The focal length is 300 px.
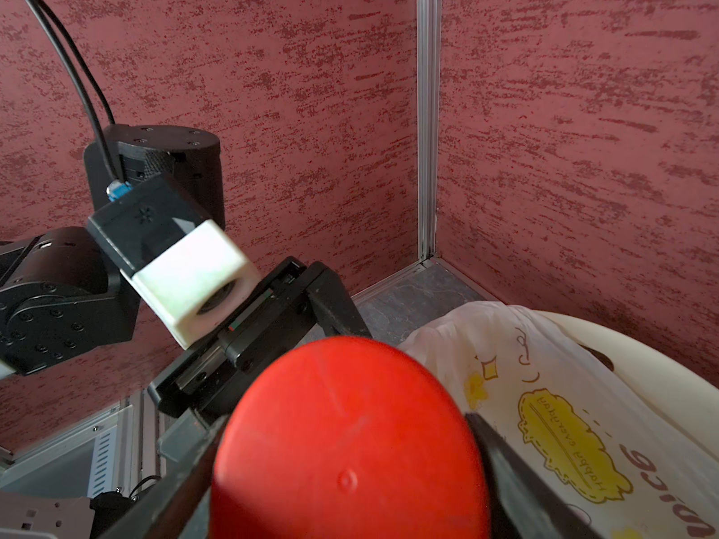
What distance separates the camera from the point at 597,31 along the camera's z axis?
0.38 metres

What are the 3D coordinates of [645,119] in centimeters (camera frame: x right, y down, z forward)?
(34.0, -16.7, 37.3)

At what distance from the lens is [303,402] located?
7.3cm

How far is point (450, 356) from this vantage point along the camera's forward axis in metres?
0.29

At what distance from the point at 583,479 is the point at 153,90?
67.4 centimetres

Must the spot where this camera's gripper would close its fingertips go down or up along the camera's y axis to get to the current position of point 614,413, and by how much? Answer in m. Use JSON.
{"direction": "down", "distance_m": 0.061}

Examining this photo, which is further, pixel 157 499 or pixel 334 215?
pixel 334 215

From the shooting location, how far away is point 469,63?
21.46 inches

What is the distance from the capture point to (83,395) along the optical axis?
583 mm

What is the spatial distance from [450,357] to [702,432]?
17.3cm

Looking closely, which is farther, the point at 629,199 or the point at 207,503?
the point at 629,199

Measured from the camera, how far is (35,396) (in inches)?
21.11

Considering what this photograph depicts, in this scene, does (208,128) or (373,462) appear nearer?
(373,462)

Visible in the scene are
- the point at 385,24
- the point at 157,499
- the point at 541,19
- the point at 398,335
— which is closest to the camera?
the point at 157,499

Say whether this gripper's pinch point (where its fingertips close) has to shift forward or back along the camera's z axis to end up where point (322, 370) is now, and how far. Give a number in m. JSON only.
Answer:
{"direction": "back", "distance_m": 0.020}

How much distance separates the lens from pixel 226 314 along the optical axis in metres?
0.11

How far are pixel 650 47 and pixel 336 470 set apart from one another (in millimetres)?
506

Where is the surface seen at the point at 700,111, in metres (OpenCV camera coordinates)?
(0.360, -0.156, 0.334)

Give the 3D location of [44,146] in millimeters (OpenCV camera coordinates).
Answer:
(-427, -155, 385)

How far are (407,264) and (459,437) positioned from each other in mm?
833

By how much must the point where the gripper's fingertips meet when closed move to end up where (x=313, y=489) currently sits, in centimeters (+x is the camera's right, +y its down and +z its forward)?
(-0.6, -0.4, -3.0)

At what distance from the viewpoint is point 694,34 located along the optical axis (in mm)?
315

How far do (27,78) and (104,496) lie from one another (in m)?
0.50

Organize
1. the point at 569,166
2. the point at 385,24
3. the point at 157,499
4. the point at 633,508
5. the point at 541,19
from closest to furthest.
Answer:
the point at 157,499 < the point at 633,508 < the point at 541,19 < the point at 569,166 < the point at 385,24

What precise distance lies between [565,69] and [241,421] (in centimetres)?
55.0

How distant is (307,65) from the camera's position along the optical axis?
50.7cm

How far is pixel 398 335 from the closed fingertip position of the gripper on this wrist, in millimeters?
591
